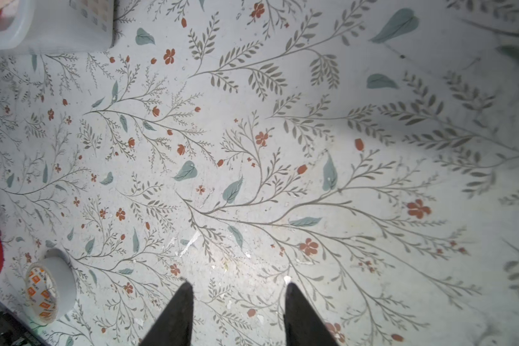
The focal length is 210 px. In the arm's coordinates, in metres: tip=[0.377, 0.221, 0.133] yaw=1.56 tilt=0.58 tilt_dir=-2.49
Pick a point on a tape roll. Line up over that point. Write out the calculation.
Tape roll: at (45, 306)
Going straight down, the gripper lands at: (283, 225)
Offset right in the picture ≈ -0.392 m
Offset up in the picture ≈ -0.160 m
Picture right, in the arm's axes = (cos(yaw), sin(yaw)) = (cos(1.56), sin(1.56)) = (0.011, 1.000)
Picture up, in the arm's axes = (-sin(yaw), cos(yaw)) = (-1.000, 0.011)
Move = offset right × picture right + offset up × picture up = -0.392 × (0.011, 1.000) + (-0.160) × (-1.000, 0.011) = (0.156, -0.394) m
Target = tip + move = (0.377, 0.221) + (0.156, -0.394) = (0.533, -0.173) m
Length of the move = √(0.156² + (-0.394)²) = 0.424 m
Lined up before the move (within 0.02 m)? 0.424 ≥ 0.02, so no
